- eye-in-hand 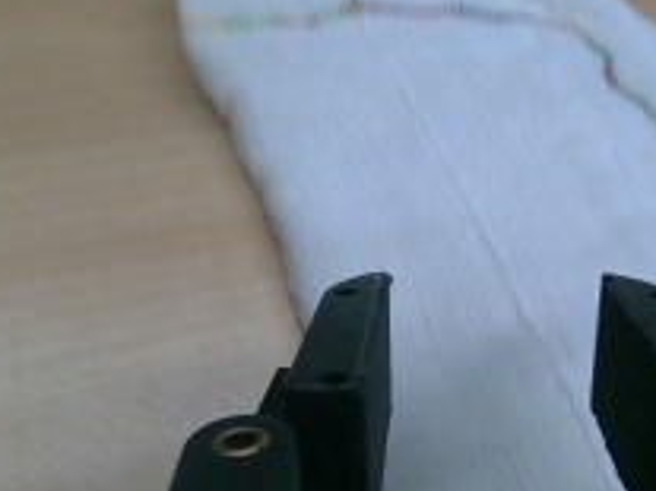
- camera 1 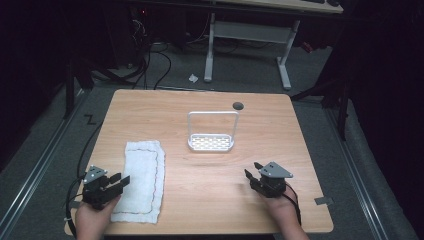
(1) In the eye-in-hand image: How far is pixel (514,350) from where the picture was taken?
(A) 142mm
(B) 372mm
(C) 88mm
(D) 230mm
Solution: A
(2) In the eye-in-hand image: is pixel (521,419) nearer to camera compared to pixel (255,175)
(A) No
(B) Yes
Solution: B
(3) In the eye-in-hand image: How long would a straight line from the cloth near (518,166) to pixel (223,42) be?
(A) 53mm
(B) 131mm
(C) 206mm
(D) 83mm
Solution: D
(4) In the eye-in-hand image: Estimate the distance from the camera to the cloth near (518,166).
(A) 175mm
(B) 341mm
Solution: A
